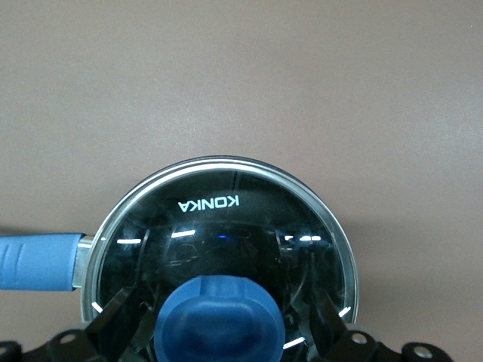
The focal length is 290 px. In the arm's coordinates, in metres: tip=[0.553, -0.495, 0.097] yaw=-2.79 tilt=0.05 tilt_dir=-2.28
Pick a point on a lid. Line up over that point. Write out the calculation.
Lid: pixel (219, 225)
Going straight down, the gripper lands at: (225, 294)
Error right in the picture: about -0.003 m
Error up in the picture: about 0.038 m
Picture right, in the arm's axes = (cos(yaw), sin(yaw)) = (cos(-2.79), sin(-2.79)) = (-0.939, -0.344)
Picture up, in the arm's axes = (-sin(yaw), cos(yaw)) = (0.344, -0.939)
Move = error right * picture right + error up * picture up = -0.003 * (-0.939, -0.344) + 0.038 * (0.344, -0.939) = (0.016, -0.035) m
New position = tip + move = (0.553, -0.495) + (0.016, -0.035) = (0.569, -0.530) m
Length of the move = sqrt(0.016^2 + (-0.035)^2) = 0.038 m
Lined up before the move (within 0.02 m)? 0.038 >= 0.02, so no
